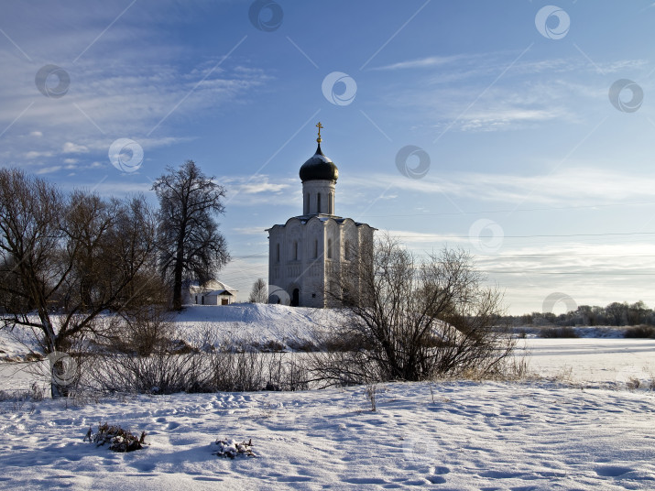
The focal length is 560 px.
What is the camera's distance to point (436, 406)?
9210 millimetres

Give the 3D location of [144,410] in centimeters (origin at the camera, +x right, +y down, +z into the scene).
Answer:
(-306, 276, 939)

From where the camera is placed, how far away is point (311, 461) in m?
5.99

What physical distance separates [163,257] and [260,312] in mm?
6740

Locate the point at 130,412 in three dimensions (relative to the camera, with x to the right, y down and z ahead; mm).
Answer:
(-3227, 2741, 9213)

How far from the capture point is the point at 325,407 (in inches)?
378

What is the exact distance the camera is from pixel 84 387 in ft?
41.6

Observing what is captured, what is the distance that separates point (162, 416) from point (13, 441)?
2294 mm

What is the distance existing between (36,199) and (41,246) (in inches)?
48.6

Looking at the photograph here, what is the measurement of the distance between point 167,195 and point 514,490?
3331cm

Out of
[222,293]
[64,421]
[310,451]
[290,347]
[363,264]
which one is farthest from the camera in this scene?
[222,293]

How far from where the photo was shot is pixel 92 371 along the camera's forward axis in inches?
516

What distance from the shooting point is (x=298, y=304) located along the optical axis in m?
43.0

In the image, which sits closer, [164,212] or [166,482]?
[166,482]

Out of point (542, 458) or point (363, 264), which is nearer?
point (542, 458)

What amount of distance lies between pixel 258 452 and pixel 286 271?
1493 inches

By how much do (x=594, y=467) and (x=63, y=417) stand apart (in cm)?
752

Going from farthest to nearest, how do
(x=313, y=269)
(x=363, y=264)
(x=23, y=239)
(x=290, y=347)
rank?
1. (x=313, y=269)
2. (x=290, y=347)
3. (x=363, y=264)
4. (x=23, y=239)

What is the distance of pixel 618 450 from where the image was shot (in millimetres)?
5801

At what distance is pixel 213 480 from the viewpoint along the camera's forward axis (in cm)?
532

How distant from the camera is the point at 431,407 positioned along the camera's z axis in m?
9.15

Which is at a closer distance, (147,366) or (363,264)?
(147,366)

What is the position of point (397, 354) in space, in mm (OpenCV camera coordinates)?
(1949, 3042, 15773)
